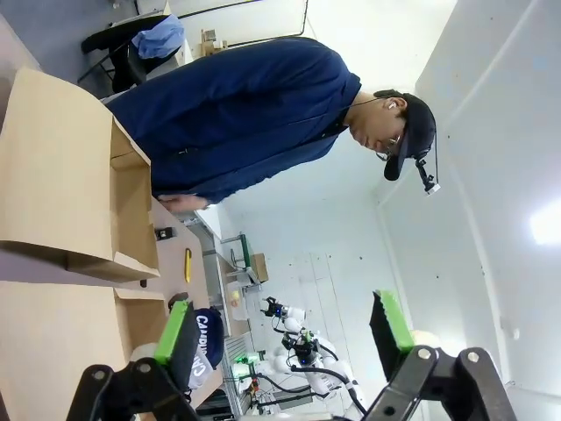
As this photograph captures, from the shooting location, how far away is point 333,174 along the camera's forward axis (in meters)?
3.491

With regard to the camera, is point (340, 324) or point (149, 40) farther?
point (340, 324)

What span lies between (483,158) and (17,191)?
99.49 inches

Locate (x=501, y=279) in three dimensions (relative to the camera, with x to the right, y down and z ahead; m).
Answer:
(1.591, 0.460, 1.867)

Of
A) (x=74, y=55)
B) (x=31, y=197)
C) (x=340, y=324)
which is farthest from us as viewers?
(x=340, y=324)

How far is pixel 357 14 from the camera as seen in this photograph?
2.082 meters

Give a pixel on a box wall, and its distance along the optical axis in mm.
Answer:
(70, 184), 330 mm

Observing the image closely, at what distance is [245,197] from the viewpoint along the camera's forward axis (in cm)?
370.4

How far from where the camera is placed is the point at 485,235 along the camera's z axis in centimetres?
205.1

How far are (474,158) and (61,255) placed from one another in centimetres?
254.2

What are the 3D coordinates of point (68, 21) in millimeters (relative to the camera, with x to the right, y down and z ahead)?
(-1354, -1240, 1437)

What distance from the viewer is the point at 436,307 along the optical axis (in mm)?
2699

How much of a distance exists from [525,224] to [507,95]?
2.848 ft

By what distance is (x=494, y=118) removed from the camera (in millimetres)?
1812

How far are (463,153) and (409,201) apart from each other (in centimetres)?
97.2

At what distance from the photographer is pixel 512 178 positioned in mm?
1725

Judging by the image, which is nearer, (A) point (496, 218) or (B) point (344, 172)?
(A) point (496, 218)

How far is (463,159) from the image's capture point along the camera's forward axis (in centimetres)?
223.3
